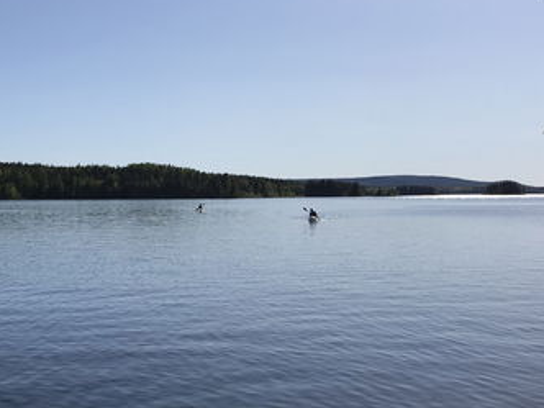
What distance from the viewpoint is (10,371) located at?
15.5m

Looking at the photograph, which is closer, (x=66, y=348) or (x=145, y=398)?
(x=145, y=398)

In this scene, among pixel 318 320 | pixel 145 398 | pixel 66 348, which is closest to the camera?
pixel 145 398

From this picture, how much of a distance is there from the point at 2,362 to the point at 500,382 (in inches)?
487

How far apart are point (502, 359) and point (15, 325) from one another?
1514 centimetres

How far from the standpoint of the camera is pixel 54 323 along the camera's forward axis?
21.6 m

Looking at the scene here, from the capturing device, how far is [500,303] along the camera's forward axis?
92.0 feet

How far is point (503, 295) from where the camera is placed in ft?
99.3

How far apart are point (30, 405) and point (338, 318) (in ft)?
43.3

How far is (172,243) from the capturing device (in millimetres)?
55996

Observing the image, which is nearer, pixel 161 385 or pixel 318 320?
pixel 161 385

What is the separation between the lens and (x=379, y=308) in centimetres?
2604

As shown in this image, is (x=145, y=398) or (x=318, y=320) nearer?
(x=145, y=398)

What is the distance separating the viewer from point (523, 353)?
19.2 metres

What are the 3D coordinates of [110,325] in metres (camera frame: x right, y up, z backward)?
(-5.48, -4.13, -21.58)

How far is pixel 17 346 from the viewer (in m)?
18.1

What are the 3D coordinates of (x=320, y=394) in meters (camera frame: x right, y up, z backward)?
(1.06, -4.25, -14.53)

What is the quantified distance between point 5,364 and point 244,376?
243 inches

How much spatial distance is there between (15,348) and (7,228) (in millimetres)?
59286

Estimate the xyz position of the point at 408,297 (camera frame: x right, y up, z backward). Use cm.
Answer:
(590, -413, -2911)

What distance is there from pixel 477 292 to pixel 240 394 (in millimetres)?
19514

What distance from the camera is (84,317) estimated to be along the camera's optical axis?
2290 cm

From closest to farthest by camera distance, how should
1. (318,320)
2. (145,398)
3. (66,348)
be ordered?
(145,398) → (66,348) → (318,320)
